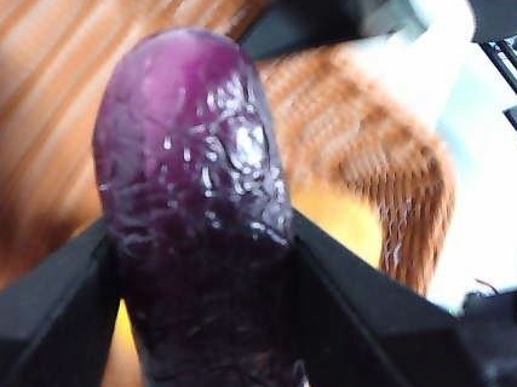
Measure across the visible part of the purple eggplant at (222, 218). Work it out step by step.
Real size ≈ 3.4 cm
Edge pixels: (110, 242), (290, 204)
Size in the image = √((290 − 110)² + (242 − 204)²) = 184 px
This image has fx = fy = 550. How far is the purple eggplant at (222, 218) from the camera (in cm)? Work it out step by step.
Distance = focal length × real size / size in the image = 550 × 3.4 / 184 = 10.2 cm
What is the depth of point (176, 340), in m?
0.101
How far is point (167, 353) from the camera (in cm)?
10.2
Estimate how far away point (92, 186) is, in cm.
27.8
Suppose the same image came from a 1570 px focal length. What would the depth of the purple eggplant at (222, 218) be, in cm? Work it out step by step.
Distance = focal length × real size / size in the image = 1570 × 3.4 / 184 = 29.0 cm
